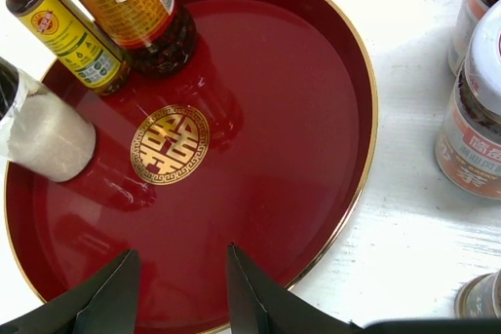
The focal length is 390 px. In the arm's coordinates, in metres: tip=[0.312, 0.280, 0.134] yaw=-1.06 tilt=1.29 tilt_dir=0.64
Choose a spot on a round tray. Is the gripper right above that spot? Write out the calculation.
Round tray: at (244, 150)
Spot straight below the gripper: (258, 296)
Gap right in the image ≈ -0.001 m
Gap up in the image ≈ 0.103 m
Image right, in the arm's axes = (cos(yaw), sin(yaw)) = (cos(-1.06), sin(-1.06)) = (0.489, -0.872)
Image up, in the arm's axes = (-sin(yaw), cos(yaw)) = (0.872, 0.489)
Move = gap right * image right + gap up * image up = -0.001 * (0.489, -0.872) + 0.103 * (0.872, 0.489) = (0.089, 0.051) m
Goal = tip + move = (0.312, 0.280) + (0.089, 0.051) = (0.401, 0.331) m
Distance to move = sqrt(0.089^2 + 0.051^2) = 0.103 m
Lined up (within 0.02 m)? 0.103 >= 0.02, so no
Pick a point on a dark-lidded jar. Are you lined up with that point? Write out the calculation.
Dark-lidded jar: at (133, 6)
Spot straight below the gripper: (258, 296)
Gap right in the image ≈ -0.050 m
Gap up in the image ≈ 0.187 m
Image right, in the arm's axes = (cos(yaw), sin(yaw)) = (cos(-1.06), sin(-1.06)) = (0.489, -0.872)
Image up, in the arm's axes = (-sin(yaw), cos(yaw)) = (0.872, 0.489)
Move = gap right * image right + gap up * image up = -0.050 * (0.489, -0.872) + 0.187 * (0.872, 0.489) = (0.139, 0.135) m
Goal = tip + move = (0.312, 0.280) + (0.139, 0.135) = (0.451, 0.415) m
Distance to move = sqrt(0.139^2 + 0.135^2) = 0.194 m
Lined up (within 0.02 m)? 0.194 >= 0.02, so no
